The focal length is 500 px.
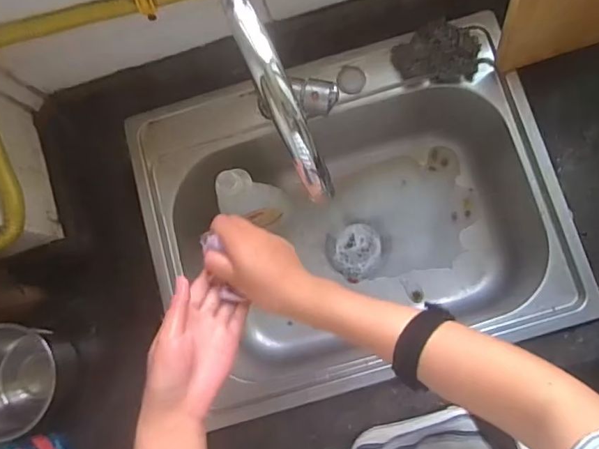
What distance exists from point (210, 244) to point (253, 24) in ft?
0.722

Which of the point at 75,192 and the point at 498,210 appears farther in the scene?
the point at 498,210

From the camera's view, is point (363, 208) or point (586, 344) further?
point (363, 208)

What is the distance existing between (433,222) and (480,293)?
5.50 inches

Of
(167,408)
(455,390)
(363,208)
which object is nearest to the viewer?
(455,390)

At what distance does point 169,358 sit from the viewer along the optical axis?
437 mm

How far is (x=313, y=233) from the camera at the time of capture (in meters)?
0.849

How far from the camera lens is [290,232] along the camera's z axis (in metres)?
0.842

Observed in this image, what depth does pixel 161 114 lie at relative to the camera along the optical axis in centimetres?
72.3

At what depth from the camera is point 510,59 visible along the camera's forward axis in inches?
24.86

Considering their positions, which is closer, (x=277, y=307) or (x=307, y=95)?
(x=277, y=307)

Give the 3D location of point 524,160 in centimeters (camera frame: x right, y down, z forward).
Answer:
(30.3, -8.7, 65.0)

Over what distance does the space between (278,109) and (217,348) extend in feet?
0.784

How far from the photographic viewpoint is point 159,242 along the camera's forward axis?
68.8 cm

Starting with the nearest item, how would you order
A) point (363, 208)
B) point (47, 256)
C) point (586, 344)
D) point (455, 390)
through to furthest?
1. point (455, 390)
2. point (586, 344)
3. point (47, 256)
4. point (363, 208)

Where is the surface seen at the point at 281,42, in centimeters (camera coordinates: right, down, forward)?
(-2.3, -24.4, 67.4)

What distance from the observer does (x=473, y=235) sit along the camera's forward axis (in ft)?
2.641

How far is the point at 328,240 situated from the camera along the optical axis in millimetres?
850

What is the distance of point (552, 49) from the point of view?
0.649m

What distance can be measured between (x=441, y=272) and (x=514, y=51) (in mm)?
361

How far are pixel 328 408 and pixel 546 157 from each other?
1.423ft

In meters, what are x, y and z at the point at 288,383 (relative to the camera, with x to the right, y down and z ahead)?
(-0.013, 0.205, 0.650)

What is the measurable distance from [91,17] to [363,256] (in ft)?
1.702
